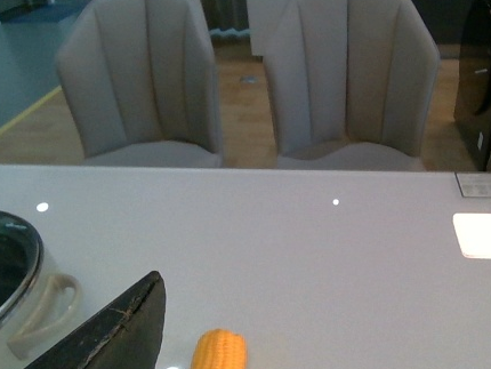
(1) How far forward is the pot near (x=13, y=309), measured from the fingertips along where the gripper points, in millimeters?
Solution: 187
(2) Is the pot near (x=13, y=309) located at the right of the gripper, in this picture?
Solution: No.
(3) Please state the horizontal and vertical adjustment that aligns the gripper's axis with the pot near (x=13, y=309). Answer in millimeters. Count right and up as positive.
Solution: -249, -193
